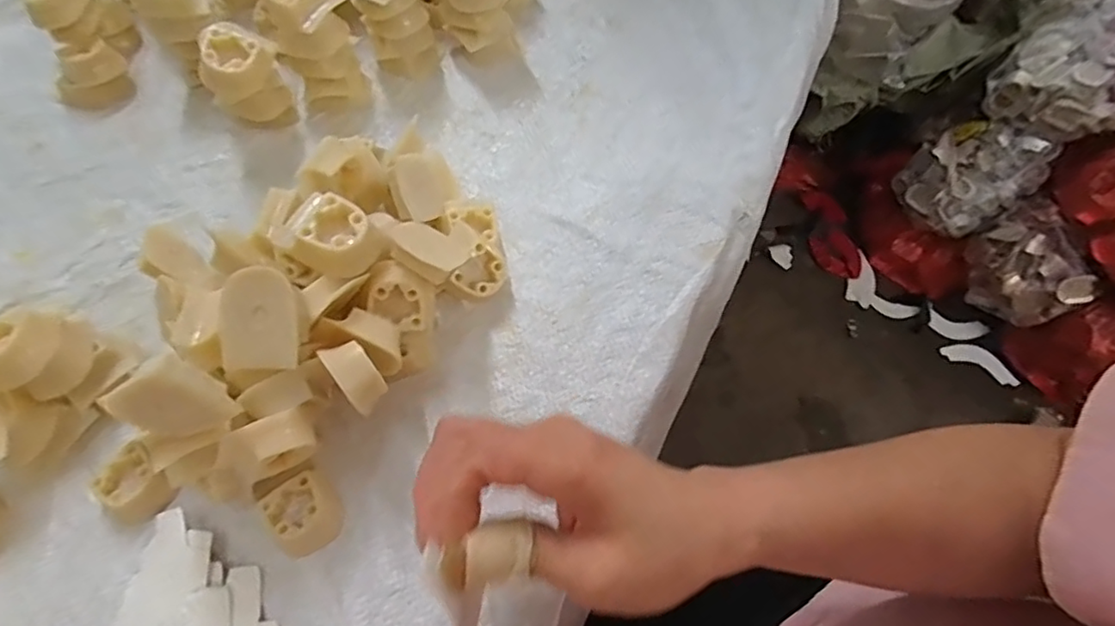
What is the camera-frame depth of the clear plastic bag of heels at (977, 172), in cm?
101.2
